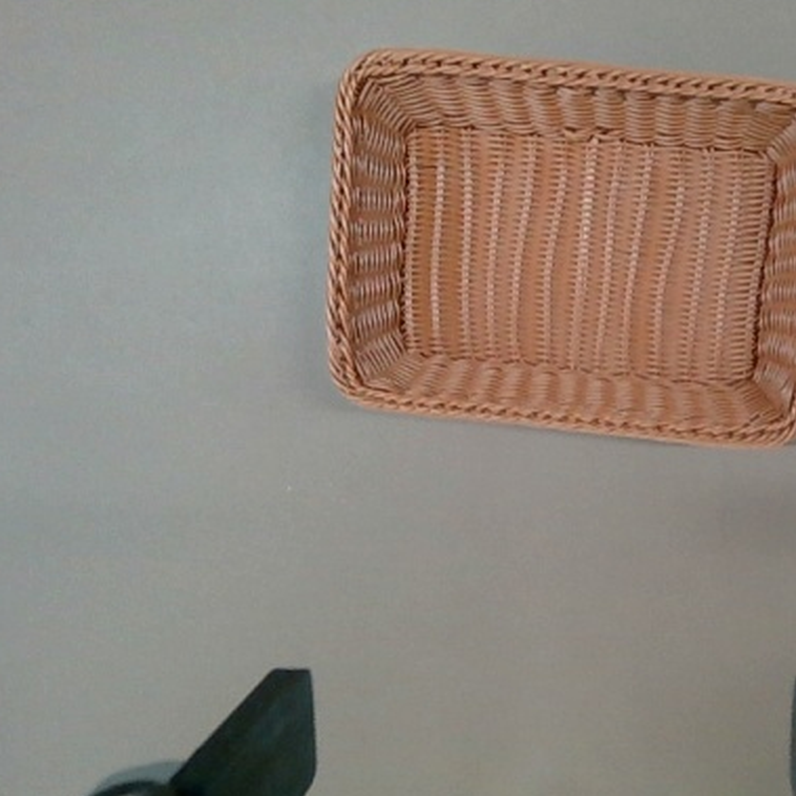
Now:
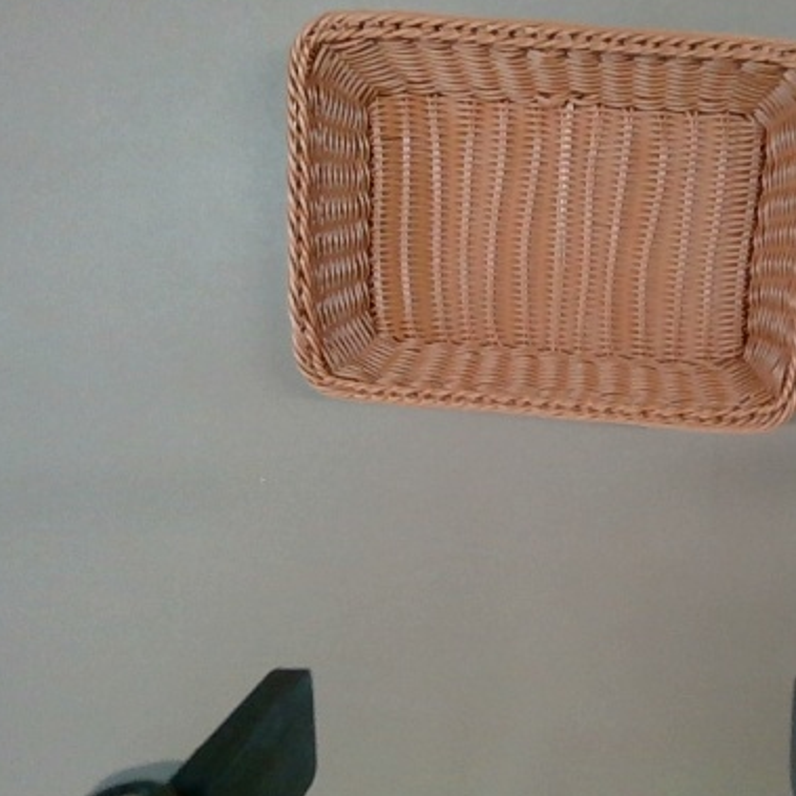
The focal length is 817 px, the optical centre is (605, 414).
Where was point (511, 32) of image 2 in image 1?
[543, 71]
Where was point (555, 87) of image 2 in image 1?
[581, 122]
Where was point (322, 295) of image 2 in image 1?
[357, 310]
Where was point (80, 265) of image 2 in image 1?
[127, 279]
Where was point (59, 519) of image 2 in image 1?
[92, 522]
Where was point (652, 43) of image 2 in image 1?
[673, 83]
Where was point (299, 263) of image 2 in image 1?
[337, 279]
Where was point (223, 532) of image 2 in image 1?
[249, 537]
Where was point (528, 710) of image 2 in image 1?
[537, 720]
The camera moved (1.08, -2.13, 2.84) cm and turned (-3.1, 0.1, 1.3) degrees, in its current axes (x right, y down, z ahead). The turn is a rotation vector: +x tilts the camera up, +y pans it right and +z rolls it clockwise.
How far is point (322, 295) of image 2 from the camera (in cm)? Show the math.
Match in image 1: (357, 310)
Lens distortion: small
Without the rotation = (357, 310) rotated by (3.1, -0.1, -1.3) degrees = (351, 270)
Disparity in x = 351 - 322 = 29 px
Pixels from centre = 351 - 605 = -254 px
Depth = (focal length · move right - pixels from centre · move ahead) / disparity = (817 · 1.08 - (-254) · 2.84) / 29 = (882.36 - (-721.36)) / 29 = 1603.72 / 29 = 55.3 cm
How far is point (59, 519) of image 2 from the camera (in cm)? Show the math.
Match in image 1: (92, 522)
Lens distortion: small
Without the rotation = (92, 522) rotated by (3.1, -0.1, -1.3) degrees = (95, 489)
Disparity in x = 95 - 59 = 36 px
Pixels from centre = 95 - 605 = -510 px
Depth = (focal length · move right - pixels from centre · move ahead) / disparity = (817 · 1.08 - (-510) · 2.84) / 36 = (882.36 - (-1448.4)) / 36 = 2330.76 / 36 = 64.7 cm
